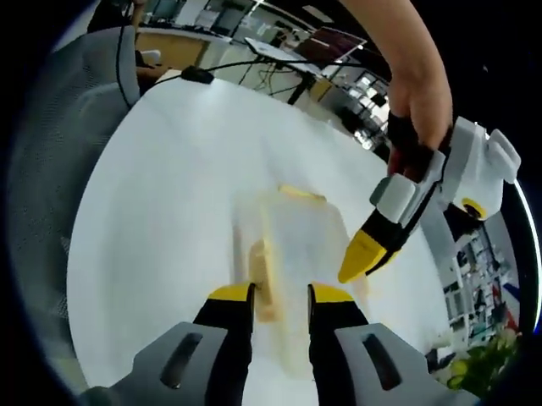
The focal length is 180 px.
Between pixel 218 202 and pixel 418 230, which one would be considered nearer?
pixel 218 202

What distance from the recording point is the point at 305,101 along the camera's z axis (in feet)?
11.56

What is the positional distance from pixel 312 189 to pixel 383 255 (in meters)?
0.23

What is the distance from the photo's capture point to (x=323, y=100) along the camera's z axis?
4.14 meters

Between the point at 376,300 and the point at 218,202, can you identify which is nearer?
the point at 218,202

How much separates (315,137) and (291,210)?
325 mm

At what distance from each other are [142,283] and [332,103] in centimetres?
524.8

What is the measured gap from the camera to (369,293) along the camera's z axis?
0.847 ft

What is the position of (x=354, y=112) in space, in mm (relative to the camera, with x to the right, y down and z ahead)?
(2167, -2695, 4295)

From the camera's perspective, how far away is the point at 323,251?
0.26m

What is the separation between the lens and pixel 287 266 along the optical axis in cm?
21.1

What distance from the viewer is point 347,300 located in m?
0.08

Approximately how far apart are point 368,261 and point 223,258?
0.14 meters

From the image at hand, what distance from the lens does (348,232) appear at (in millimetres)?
319

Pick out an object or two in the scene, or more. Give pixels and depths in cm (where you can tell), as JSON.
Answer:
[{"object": "container", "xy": [305, 228], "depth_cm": 26.4}, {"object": "side latch", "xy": [261, 258]}]

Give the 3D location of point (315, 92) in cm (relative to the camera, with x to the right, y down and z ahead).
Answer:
(99.6, -307.2, 407.6)

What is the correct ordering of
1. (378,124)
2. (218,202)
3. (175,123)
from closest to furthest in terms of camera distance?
(218,202) → (175,123) → (378,124)

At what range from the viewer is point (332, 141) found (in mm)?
568
